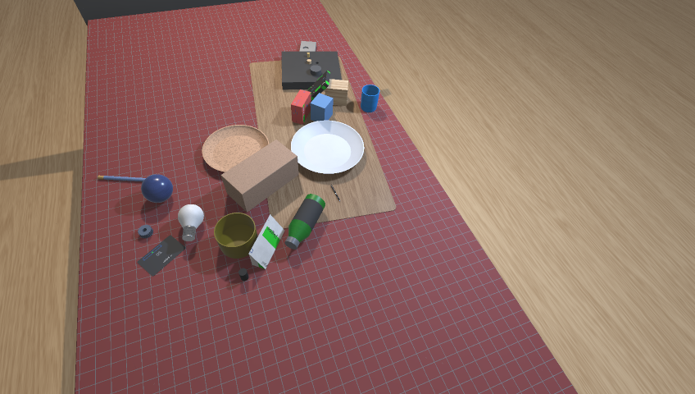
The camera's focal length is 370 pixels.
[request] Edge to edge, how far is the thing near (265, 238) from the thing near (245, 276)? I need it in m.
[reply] 0.022
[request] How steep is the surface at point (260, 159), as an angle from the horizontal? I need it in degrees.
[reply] 0
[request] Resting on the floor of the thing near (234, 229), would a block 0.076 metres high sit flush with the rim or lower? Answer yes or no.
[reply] No.
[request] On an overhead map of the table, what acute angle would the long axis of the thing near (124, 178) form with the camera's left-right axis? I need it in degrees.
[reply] 1
